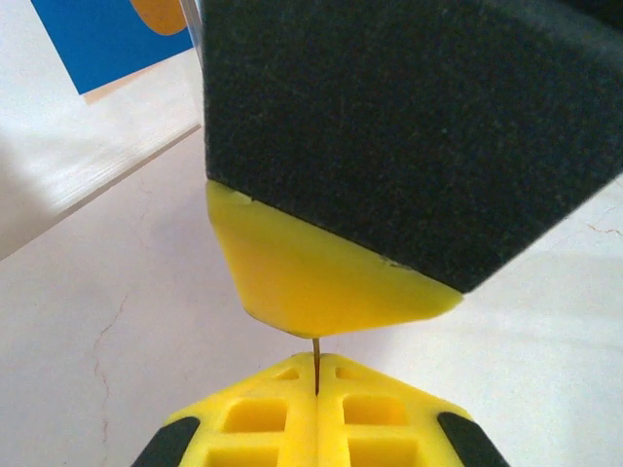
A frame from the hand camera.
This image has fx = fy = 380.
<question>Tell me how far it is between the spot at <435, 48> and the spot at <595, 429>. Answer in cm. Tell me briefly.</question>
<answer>The 3D distance between the spot at <435, 48> and the spot at <595, 429> comes to 27.4 cm.</answer>
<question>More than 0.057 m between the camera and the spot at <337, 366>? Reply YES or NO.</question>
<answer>YES.</answer>
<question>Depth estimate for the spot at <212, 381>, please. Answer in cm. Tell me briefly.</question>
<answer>The spot at <212, 381> is at a depth of 28.6 cm.</answer>
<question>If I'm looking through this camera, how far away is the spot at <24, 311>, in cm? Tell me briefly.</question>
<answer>Along the camera's viewing axis, the spot at <24, 311> is 38.2 cm out.</answer>
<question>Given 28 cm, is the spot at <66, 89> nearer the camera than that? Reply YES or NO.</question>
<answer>NO.</answer>
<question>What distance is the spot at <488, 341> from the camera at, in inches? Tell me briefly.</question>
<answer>From the viewpoint of this photo, the spot at <488, 341> is 11.0 in away.</answer>
